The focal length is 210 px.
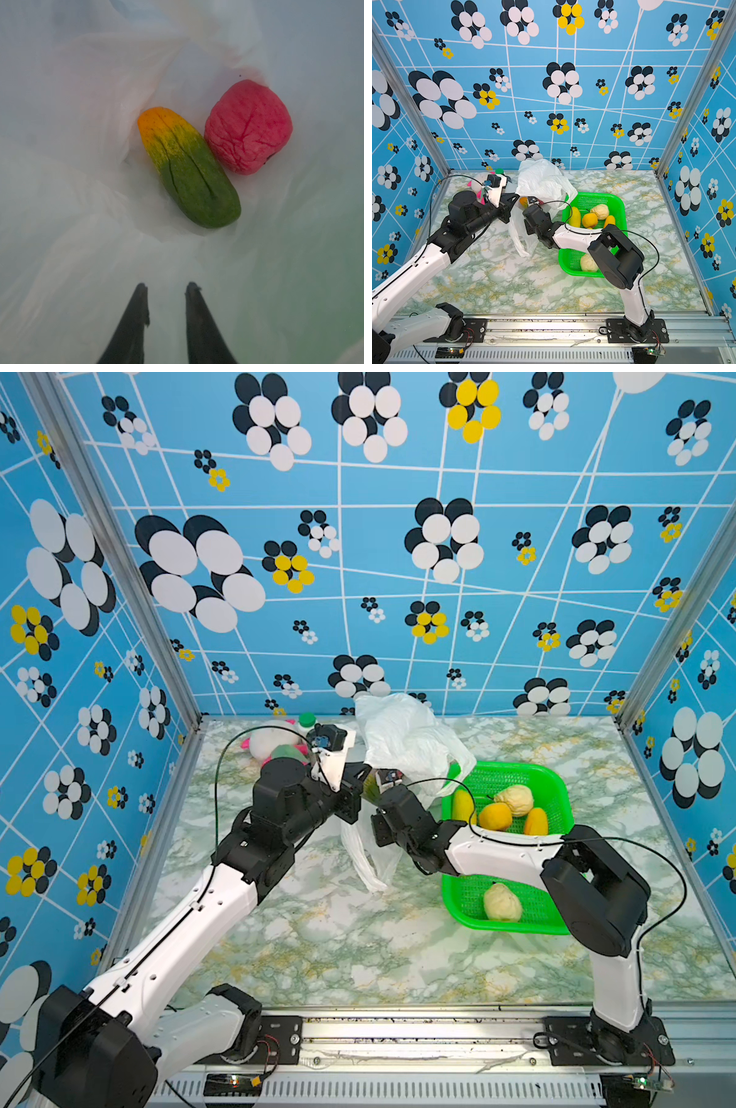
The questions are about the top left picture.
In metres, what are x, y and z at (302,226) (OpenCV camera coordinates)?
(0.105, 0.037, 0.194)

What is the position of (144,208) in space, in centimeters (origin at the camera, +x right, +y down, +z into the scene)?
(-3.5, 2.3, 19.6)

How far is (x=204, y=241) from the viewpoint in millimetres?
185

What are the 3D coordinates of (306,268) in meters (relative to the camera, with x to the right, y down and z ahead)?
(0.100, 0.066, 0.180)

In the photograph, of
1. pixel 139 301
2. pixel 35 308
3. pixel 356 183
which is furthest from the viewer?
pixel 356 183

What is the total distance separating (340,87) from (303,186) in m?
0.147

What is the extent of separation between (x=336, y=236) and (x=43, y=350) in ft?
0.823

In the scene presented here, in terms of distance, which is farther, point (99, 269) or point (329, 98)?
point (329, 98)

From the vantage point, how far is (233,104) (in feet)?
0.568

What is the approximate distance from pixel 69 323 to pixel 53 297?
0.023 metres

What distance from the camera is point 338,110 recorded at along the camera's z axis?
9.84 inches

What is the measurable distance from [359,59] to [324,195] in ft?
0.693

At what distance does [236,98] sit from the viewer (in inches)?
6.87

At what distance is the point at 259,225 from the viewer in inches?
7.60

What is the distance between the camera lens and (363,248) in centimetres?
18.7

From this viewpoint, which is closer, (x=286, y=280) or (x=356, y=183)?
(x=286, y=280)

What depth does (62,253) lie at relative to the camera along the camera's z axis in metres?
0.176

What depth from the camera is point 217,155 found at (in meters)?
0.183

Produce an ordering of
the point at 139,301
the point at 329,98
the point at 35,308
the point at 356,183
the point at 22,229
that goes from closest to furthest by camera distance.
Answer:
the point at 139,301
the point at 35,308
the point at 22,229
the point at 356,183
the point at 329,98

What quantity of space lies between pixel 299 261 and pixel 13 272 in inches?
9.59

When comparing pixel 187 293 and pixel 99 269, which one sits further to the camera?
pixel 99 269

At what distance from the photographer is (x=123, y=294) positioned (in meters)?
0.166

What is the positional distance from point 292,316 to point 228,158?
122mm
